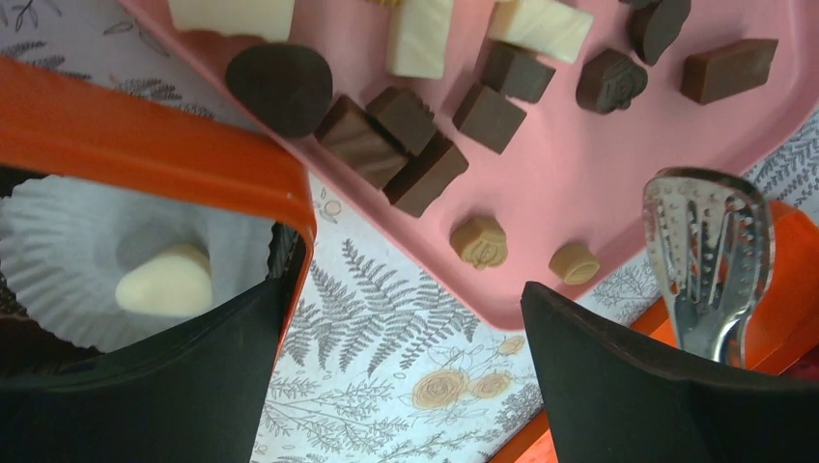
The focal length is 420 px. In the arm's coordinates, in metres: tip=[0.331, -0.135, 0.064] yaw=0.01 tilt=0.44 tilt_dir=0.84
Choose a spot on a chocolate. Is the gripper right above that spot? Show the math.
Chocolate: pixel (729, 69)
Spot straight below the gripper: (375, 225)
Error right in the image: about 0.165 m
Error up in the image: about 0.060 m
Image right, in the arm's axes = (cos(yaw), sin(yaw)) = (cos(0.01), sin(0.01)) = (1.000, 0.010)
Image up, in the arm's axes = (-sin(yaw), cos(yaw)) = (-0.010, 1.000)
Move = error right * image right + error up * image up = 0.165 * (1.000, 0.010) + 0.060 * (-0.010, 1.000) = (0.164, 0.062) m
New position = tip + move = (0.331, -0.135) + (0.164, 0.062) = (0.495, -0.073) m
Length of the move = sqrt(0.164^2 + 0.062^2) = 0.175 m
Lined up (within 0.02 m)? 0.175 >= 0.02, so no
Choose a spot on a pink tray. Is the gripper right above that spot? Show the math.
Pink tray: pixel (558, 188)
Spot straight below the gripper: (375, 225)
Error right in the image: about 0.098 m
Error up in the image: about 0.002 m
Image right, in the arm's axes = (cos(yaw), sin(yaw)) = (cos(0.01), sin(0.01)) = (1.000, 0.010)
Image up, in the arm's axes = (-sin(yaw), cos(yaw)) = (-0.010, 1.000)
Move = error right * image right + error up * image up = 0.098 * (1.000, 0.010) + 0.002 * (-0.010, 1.000) = (0.098, 0.003) m
New position = tip + move = (0.331, -0.135) + (0.098, 0.003) = (0.429, -0.132) m
Length of the move = sqrt(0.098^2 + 0.003^2) = 0.098 m
Lined up (within 0.02 m)? 0.098 >= 0.02, so no
